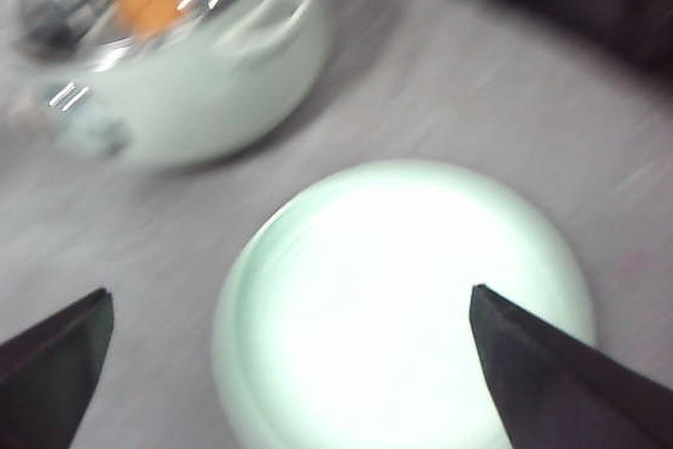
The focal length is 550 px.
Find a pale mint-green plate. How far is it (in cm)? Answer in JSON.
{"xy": [348, 366], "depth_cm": 32.1}
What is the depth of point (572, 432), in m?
0.088
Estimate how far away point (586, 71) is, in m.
0.398
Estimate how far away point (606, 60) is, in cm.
39.4
